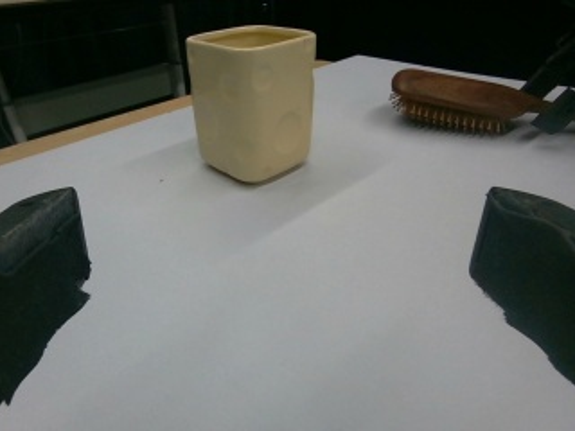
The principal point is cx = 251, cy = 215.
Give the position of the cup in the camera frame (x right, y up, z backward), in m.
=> (-0.001, 0.106, -0.266)
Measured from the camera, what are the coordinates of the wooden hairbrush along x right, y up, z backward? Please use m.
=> (0.201, 0.113, -0.389)
